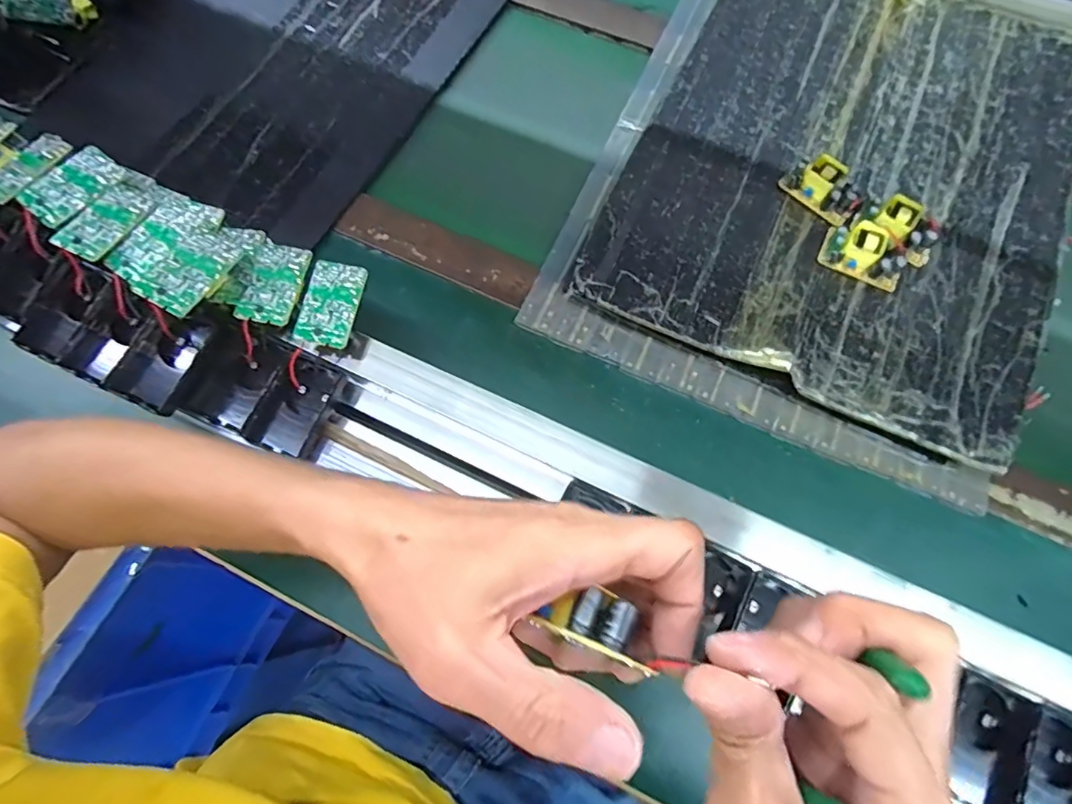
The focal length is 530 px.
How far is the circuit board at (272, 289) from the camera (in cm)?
38.7
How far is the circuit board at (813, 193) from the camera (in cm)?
45.4
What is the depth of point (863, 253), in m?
0.420
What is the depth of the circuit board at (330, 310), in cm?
38.3
